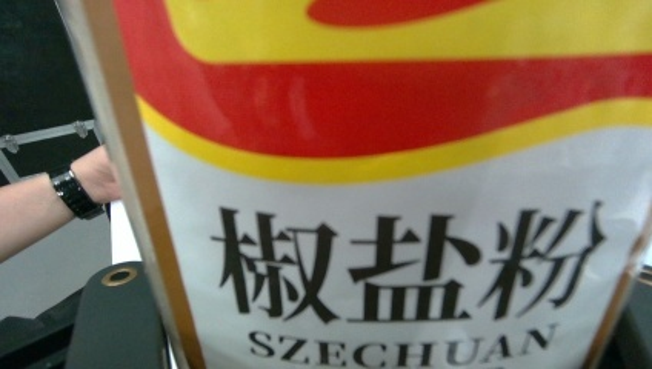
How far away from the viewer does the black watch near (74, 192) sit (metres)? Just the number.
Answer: 0.38
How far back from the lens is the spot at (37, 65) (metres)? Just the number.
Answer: 1.39
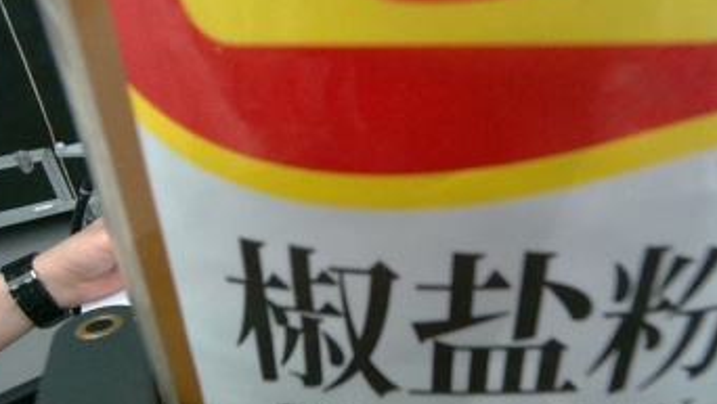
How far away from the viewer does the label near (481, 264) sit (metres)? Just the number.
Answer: 0.05
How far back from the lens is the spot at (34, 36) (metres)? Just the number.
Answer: 1.48
